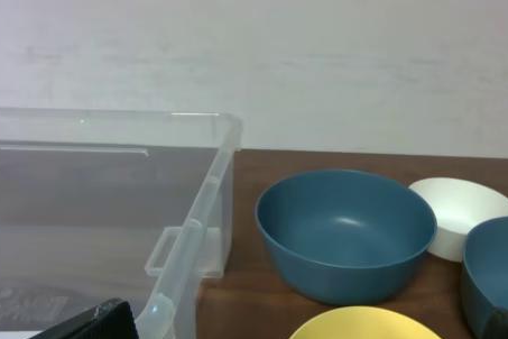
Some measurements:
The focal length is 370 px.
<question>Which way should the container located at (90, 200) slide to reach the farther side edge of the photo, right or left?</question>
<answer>right</answer>
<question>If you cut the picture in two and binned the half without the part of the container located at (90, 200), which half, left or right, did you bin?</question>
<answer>right</answer>
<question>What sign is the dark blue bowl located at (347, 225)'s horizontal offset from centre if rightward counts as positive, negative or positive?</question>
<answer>positive</answer>
